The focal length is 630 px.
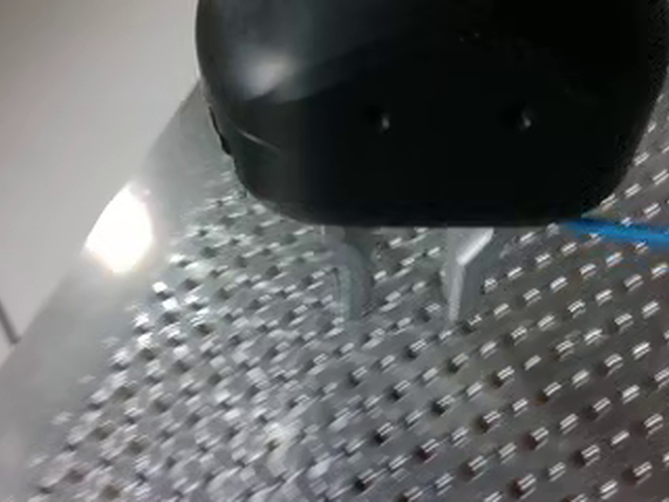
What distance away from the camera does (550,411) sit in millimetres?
260

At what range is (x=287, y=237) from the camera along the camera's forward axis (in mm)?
332

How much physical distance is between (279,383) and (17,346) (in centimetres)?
14.1

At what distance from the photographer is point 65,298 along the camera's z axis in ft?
1.113

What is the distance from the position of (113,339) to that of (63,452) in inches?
2.22

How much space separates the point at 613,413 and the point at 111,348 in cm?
23.3

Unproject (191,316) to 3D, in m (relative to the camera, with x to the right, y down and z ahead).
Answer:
(-0.071, 0.033, 0.319)

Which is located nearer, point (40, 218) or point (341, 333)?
point (341, 333)

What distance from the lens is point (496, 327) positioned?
28.3 cm

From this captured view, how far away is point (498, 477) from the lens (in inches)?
9.90

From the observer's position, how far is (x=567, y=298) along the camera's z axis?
28.3cm

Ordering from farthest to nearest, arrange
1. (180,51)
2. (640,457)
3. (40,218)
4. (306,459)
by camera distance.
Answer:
(180,51) → (40,218) → (306,459) → (640,457)

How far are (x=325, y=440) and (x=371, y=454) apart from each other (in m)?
0.021

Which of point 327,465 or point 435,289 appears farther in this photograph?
point 435,289

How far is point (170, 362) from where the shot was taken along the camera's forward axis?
0.307 m

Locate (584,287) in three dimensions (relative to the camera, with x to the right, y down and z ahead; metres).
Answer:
(0.114, 0.017, 0.284)

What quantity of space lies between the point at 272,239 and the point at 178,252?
0.168 feet

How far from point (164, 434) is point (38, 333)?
0.307 ft

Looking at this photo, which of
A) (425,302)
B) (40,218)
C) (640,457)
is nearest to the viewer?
(640,457)

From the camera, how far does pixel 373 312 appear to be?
11.76 inches

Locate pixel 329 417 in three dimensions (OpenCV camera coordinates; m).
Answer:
(-0.002, 0.073, 0.278)

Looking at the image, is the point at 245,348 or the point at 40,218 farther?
the point at 40,218

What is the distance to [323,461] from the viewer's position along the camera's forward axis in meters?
0.268
